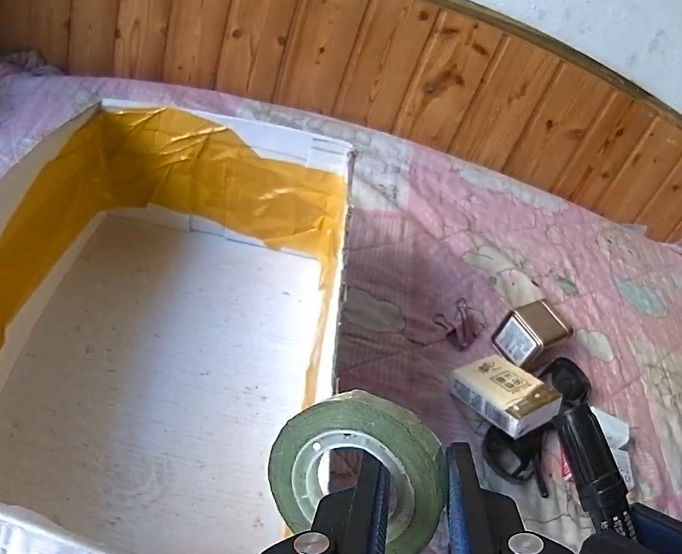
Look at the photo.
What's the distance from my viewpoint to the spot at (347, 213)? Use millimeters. Looks like 267 millimeters.
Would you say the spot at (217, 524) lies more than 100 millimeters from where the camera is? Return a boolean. True
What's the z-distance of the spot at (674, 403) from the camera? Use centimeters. 39.7 centimeters or so.
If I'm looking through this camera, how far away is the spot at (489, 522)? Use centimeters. Approximately 7.8 centimeters.
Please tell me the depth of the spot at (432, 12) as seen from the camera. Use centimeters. 52.5 centimeters or so.
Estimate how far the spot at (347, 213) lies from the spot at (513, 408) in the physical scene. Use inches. About 6.8 inches, straight-line.
